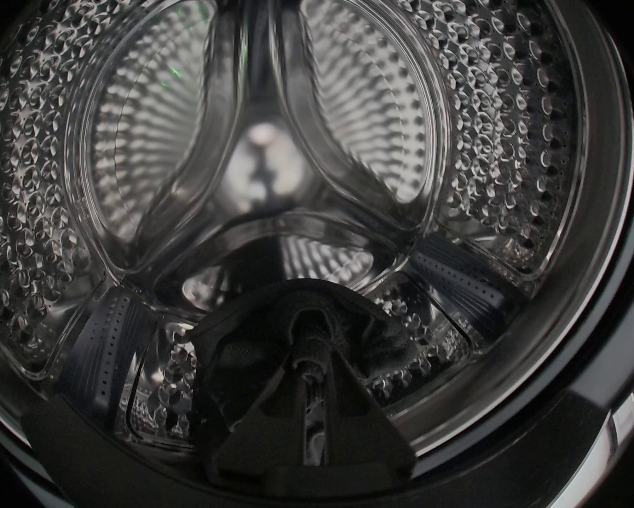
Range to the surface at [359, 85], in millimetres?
About 146 millimetres
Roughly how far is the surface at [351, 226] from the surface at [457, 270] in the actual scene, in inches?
About 5.6 inches
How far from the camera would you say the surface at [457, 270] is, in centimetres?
About 18.9 centimetres
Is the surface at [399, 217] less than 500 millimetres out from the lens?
Yes
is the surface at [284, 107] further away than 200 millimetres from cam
No
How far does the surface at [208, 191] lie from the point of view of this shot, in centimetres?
About 15.9 centimetres
